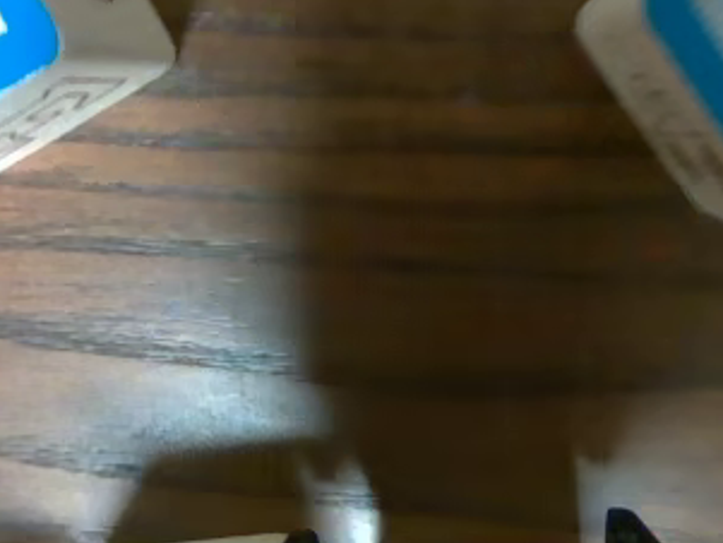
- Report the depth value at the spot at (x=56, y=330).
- 10.7 cm
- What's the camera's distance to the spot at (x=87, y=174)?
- 10.2 cm
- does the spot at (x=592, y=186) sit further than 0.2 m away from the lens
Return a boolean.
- false
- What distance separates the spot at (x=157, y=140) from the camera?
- 10.0 cm
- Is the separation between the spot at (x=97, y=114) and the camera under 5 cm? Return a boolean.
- false
